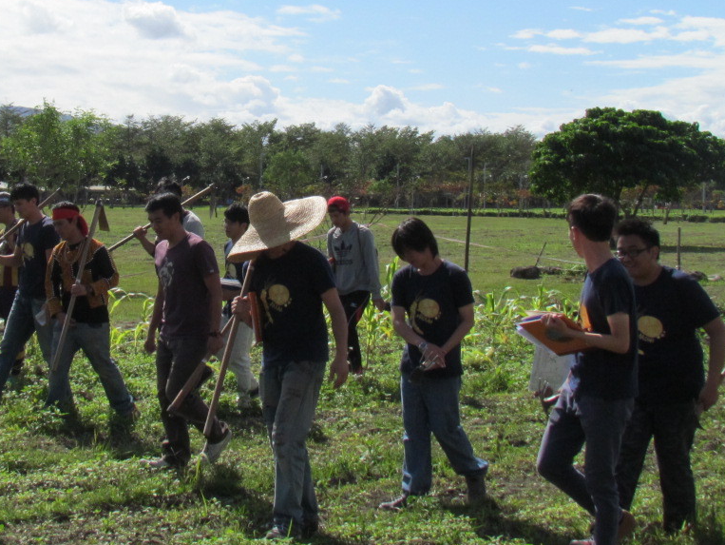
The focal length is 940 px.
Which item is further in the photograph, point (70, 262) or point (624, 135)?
point (624, 135)

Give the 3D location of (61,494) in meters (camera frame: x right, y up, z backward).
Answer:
(-1.80, -1.33, -5.49)

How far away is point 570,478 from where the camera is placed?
16.0 ft

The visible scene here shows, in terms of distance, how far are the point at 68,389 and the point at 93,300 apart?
31.9 inches

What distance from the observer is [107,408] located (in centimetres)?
780

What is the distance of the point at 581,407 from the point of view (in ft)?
15.5

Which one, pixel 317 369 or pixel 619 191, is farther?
pixel 619 191

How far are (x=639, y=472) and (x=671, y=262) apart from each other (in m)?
28.6

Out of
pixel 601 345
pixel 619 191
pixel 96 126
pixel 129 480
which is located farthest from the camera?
pixel 96 126

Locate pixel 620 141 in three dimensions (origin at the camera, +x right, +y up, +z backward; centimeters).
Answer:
(1175, 619, -4589)

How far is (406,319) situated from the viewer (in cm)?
580

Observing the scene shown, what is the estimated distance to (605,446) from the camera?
15.4ft

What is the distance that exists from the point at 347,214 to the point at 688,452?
4522 mm

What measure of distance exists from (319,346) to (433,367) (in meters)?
0.83

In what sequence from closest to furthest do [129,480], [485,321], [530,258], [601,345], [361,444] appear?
[601,345]
[129,480]
[361,444]
[485,321]
[530,258]

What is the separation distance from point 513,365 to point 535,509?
16.5 feet

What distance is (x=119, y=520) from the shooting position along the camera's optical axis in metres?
5.18

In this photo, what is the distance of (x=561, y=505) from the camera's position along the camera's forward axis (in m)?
5.86

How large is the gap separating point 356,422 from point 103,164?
2532 inches

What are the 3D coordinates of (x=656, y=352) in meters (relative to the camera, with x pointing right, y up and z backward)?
(1.48, -0.40, -5.21)

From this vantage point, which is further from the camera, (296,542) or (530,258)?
(530,258)

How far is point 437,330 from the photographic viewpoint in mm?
5843

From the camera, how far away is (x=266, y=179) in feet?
173
